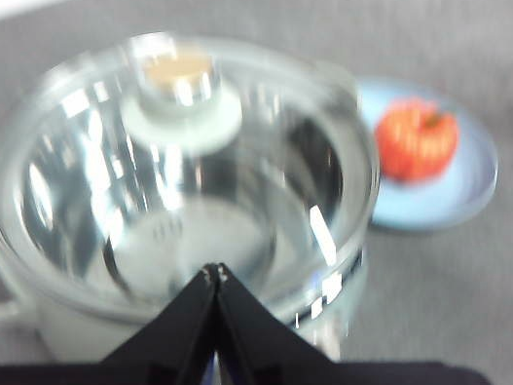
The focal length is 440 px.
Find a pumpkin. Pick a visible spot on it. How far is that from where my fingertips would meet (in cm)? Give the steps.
Where the fingertips would meet: at (214, 278), depth: about 13.3 cm
Pumpkin: at (417, 139), depth: about 41.7 cm
Ahead = object depth - fingertip depth = 41.7 - 13.3 = 28.4 cm
Right of the fingertips: about 19.0 cm
Down from the fingertips: about -7.3 cm
Straight-line distance = sqrt(ahead^2 + right^2 + down^2) = sqrt(28.4^2 + 19.0^2 + (-7.3)^2) = 34.9 cm
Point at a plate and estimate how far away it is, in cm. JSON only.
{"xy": [465, 193], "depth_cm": 42.2}
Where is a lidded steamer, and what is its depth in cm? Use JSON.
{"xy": [4, 276], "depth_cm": 23.9}
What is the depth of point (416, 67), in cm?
57.3
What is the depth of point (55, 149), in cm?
31.9
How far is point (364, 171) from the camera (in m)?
0.28
